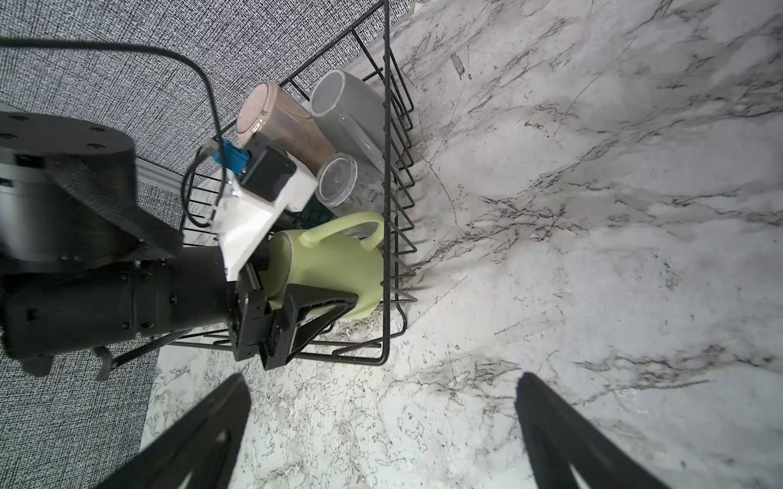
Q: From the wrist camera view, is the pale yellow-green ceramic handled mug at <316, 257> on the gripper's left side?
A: yes
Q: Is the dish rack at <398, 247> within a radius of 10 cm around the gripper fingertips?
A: no
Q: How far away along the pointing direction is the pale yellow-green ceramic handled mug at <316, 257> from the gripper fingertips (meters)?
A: 0.135 m
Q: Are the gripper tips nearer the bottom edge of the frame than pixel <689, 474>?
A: no
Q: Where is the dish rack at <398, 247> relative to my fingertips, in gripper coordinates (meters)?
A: right by 0.025 m / down by 0.077 m / forward by 0.233 m
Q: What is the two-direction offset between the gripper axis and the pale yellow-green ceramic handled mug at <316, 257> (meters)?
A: left by 0.051 m / down by 0.031 m
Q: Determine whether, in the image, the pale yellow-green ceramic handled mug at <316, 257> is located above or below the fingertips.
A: above
